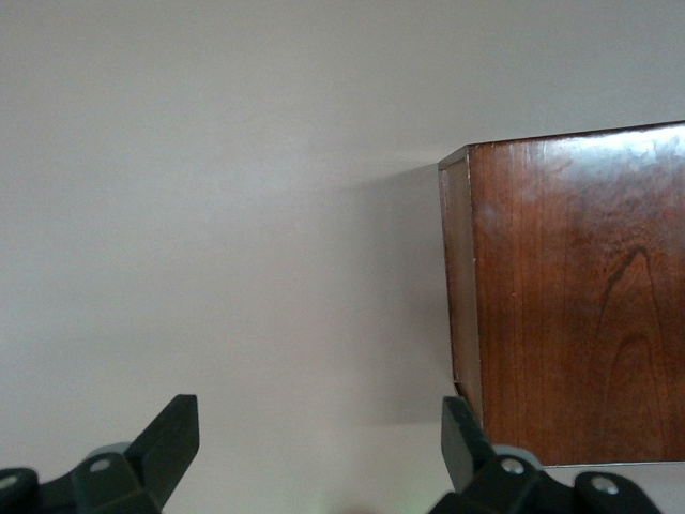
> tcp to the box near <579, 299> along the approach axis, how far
9.7 in
